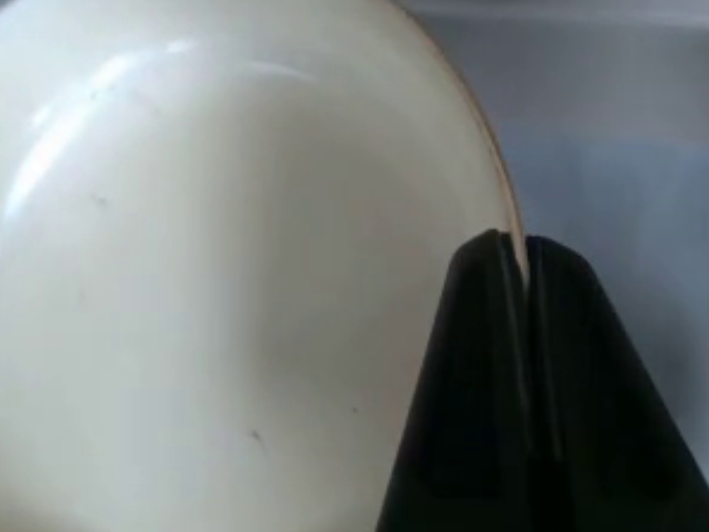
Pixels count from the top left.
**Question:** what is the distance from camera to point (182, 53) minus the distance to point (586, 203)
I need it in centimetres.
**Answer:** -64.2 centimetres

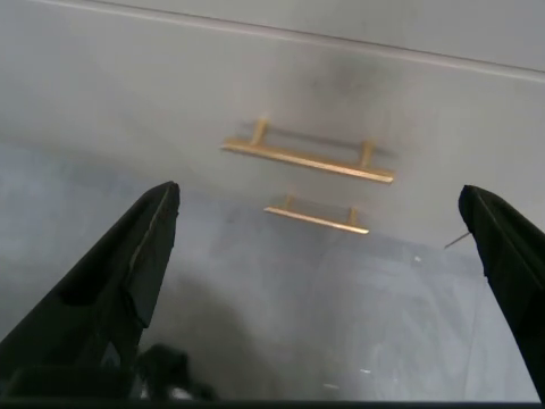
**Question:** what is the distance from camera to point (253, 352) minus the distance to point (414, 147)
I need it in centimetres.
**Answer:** 40.7 centimetres

